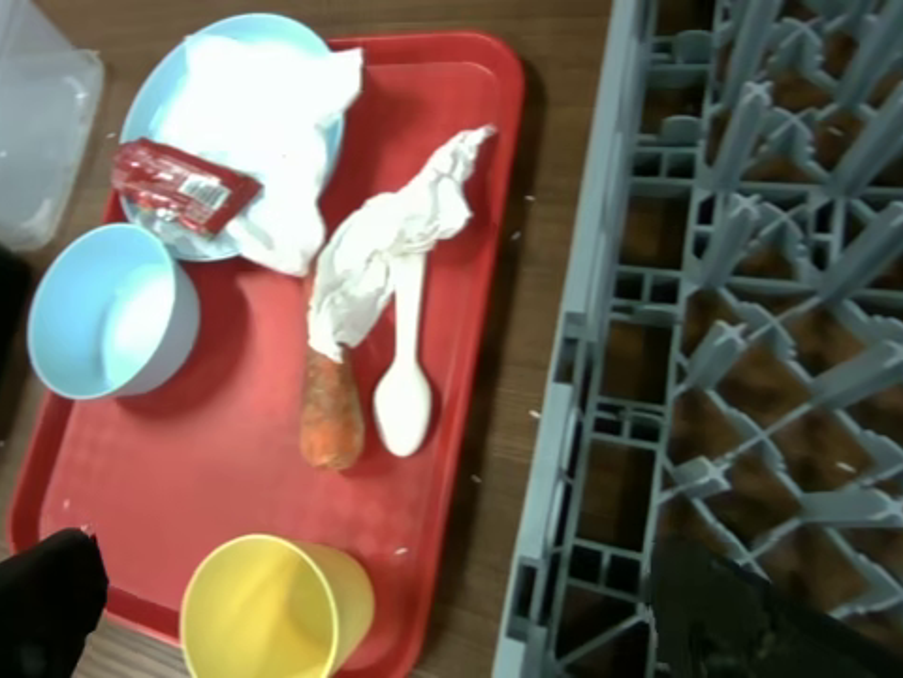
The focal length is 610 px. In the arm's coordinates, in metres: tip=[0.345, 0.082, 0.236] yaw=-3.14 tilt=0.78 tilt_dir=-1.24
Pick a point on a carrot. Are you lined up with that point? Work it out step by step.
Carrot: pixel (330, 424)
Where the gripper would land if lowered vertically: (515, 535)
Gap right in the picture ≈ -0.092 m
Gap up in the picture ≈ 0.056 m
Picture right, in the arm's axes = (cos(yaw), sin(yaw)) = (cos(-3.14), sin(-3.14)) = (-1.000, -0.002)
Picture up, in the arm's axes = (-sin(yaw), cos(yaw)) = (0.002, -1.000)
Move = gap right × picture right + gap up × picture up = -0.092 × (-1.000, -0.002) + 0.056 × (0.002, -1.000) = (0.092, -0.056) m
Target = tip + move = (0.345, 0.082) + (0.092, -0.056) = (0.437, 0.026) m
Length of the move = √(0.092² + (-0.056)²) = 0.108 m
Lined up (within 0.02 m)? 0.108 ≥ 0.02, so no
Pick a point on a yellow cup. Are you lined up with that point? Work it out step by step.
Yellow cup: pixel (279, 594)
Where the gripper would land if lowered vertically: (515, 535)
Gap right in the picture ≈ -0.117 m
Gap up in the picture ≈ -0.030 m
Picture right, in the arm's axes = (cos(yaw), sin(yaw)) = (cos(-3.14), sin(-3.14)) = (-1.000, -0.002)
Picture up, in the arm's axes = (-sin(yaw), cos(yaw)) = (0.002, -1.000)
Move = gap right × picture right + gap up × picture up = -0.117 × (-1.000, -0.002) + (-0.030) × (0.002, -1.000) = (0.117, 0.030) m
Target = tip + move = (0.345, 0.082) + (0.117, 0.030) = (0.462, 0.112) m
Length of the move = √(0.117² + 0.030²) = 0.121 m
Lined up (within 0.02 m)? 0.121 ≥ 0.02, so no
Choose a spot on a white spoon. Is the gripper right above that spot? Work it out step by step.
White spoon: pixel (401, 394)
Where the gripper would land if lowered vertically: (515, 535)
Gap right in the picture ≈ -0.059 m
Gap up in the picture ≈ 0.076 m
Picture right, in the arm's axes = (cos(yaw), sin(yaw)) = (cos(-3.14), sin(-3.14)) = (-1.000, -0.002)
Picture up, in the arm's axes = (-sin(yaw), cos(yaw)) = (0.002, -1.000)
Move = gap right × picture right + gap up × picture up = -0.059 × (-1.000, -0.002) + 0.076 × (0.002, -1.000) = (0.059, -0.076) m
Target = tip + move = (0.345, 0.082) + (0.059, -0.076) = (0.404, 0.006) m
Length of the move = √(0.059² + (-0.076)²) = 0.096 m
Lined up (within 0.02 m)? 0.096 ≥ 0.02, so no
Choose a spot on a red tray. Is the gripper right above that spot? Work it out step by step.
Red tray: pixel (166, 468)
Where the gripper would land if lowered vertically: (515, 535)
Gap right in the picture ≈ -0.222 m
Gap up in the picture ≈ 0.038 m
Picture right, in the arm's axes = (cos(yaw), sin(yaw)) = (cos(-3.14), sin(-3.14)) = (-1.000, -0.002)
Picture up, in the arm's axes = (-sin(yaw), cos(yaw)) = (0.002, -1.000)
Move = gap right × picture right + gap up × picture up = -0.222 × (-1.000, -0.002) + 0.038 × (0.002, -1.000) = (0.222, -0.038) m
Target = tip + move = (0.345, 0.082) + (0.222, -0.038) = (0.567, 0.044) m
Length of the move = √(0.222² + (-0.038)²) = 0.225 m
Lined up (within 0.02 m)? 0.225 ≥ 0.02, so no
